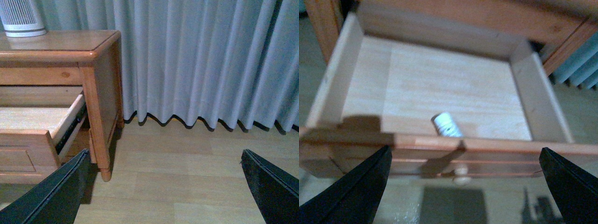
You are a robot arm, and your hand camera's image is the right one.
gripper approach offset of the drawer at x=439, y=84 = 29.9 centimeters.
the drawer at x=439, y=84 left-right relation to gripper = Left.
